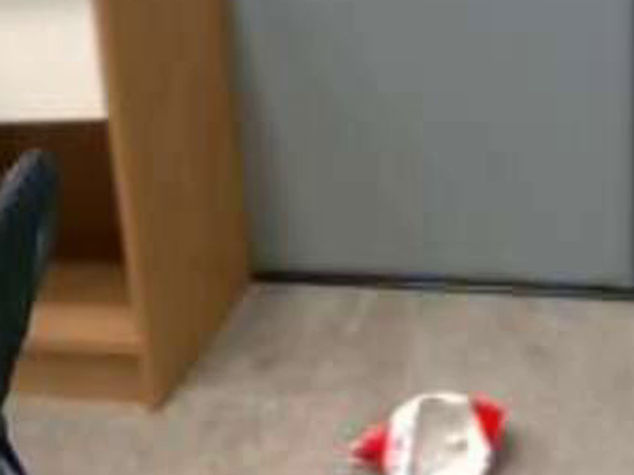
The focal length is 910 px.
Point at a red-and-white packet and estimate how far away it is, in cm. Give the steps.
Position in the image: (436, 444)
Endpoints: (353, 458), (502, 428)
Apparent span = sqrt((502 - 353)**2 + (458 - 428)**2) = 152 px
Actual span ~ 15.2 cm
Depth = focal length * actual span / apparent span = 910 * 15.2 / 152 = 91.0 cm
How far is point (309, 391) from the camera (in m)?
1.093
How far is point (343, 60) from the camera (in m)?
1.248
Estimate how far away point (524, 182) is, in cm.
122.0
